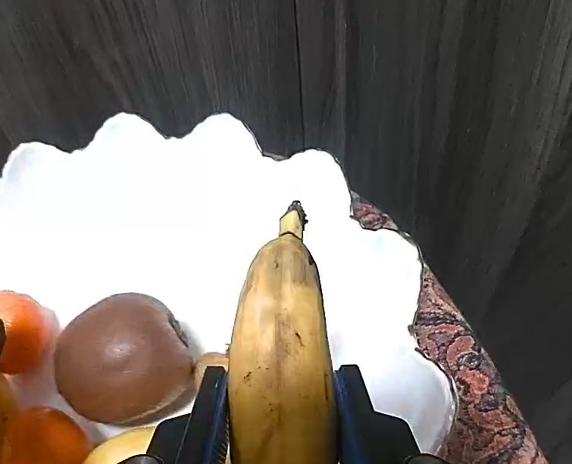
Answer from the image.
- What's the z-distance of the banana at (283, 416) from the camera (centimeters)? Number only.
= 9.6
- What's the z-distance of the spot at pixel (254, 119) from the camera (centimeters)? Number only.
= 46.7
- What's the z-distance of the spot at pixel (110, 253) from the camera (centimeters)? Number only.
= 25.0
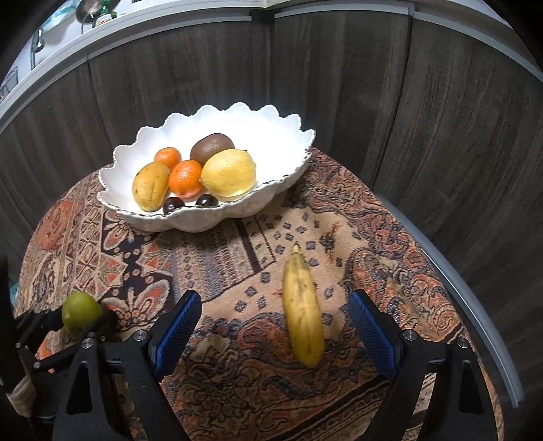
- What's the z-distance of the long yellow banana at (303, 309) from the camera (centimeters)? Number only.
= 13.8
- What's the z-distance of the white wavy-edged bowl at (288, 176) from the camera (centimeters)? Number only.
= 18.8
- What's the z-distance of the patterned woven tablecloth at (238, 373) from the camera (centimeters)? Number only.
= 13.0
